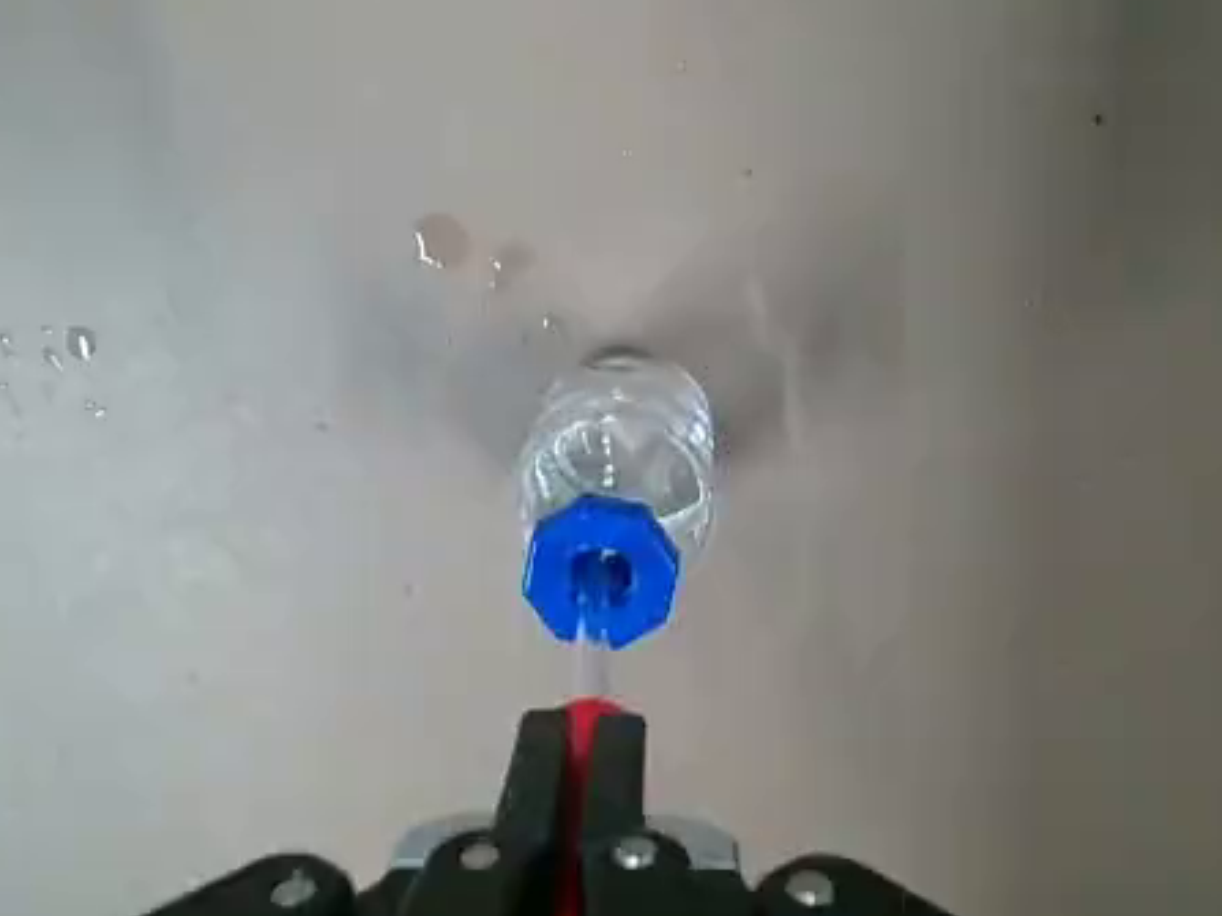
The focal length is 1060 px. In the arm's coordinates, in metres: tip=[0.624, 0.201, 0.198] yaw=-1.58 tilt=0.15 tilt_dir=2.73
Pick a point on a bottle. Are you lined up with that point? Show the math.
Bottle: pixel (616, 471)
Going straight down, the gripper lands at: (631, 539)
Offset right in the image ≈ -0.005 m
Offset up in the image ≈ 0.009 m
Image right, in the arm's axes = (cos(yaw), sin(yaw)) = (cos(-1.58), sin(-1.58)) = (-0.009, -1.000)
Image up, in the arm's axes = (-sin(yaw), cos(yaw)) = (1.000, -0.009)
Move = offset right × image right + offset up × image up = -0.005 × (-0.009, -1.000) + 0.009 × (1.000, -0.009) = (0.009, 0.005) m
Target = tip + move = (0.624, 0.201) + (0.009, 0.005) = (0.633, 0.206) m
Distance to move = √(0.009² + 0.005²) = 0.010 m
Lined up (within 0.02 m)? 0.010 < 0.02, so yes
